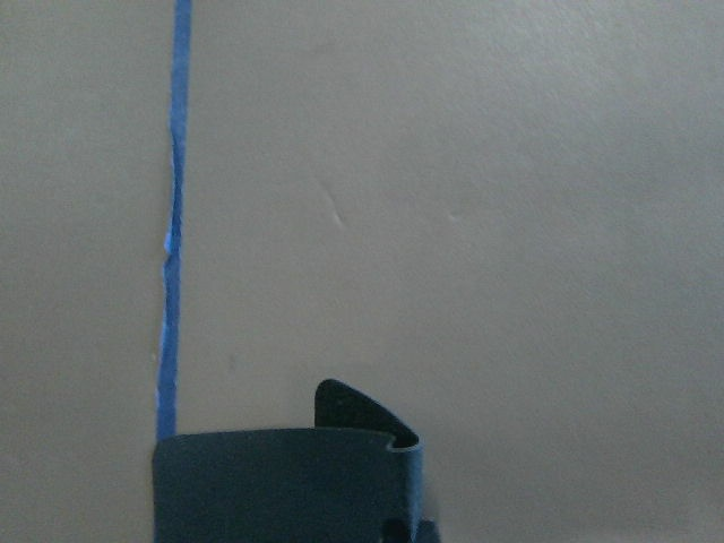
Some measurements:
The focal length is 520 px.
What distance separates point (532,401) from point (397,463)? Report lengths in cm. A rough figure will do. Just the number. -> 6
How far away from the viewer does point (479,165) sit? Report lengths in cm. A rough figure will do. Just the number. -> 20
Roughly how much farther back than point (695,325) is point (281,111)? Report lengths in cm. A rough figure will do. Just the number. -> 5
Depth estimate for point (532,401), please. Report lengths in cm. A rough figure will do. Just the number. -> 19
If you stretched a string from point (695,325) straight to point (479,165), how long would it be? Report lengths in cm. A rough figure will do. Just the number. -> 9
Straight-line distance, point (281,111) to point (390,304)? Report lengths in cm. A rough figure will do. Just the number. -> 10
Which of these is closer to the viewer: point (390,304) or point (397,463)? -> point (397,463)
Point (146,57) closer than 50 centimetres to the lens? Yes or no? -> Yes
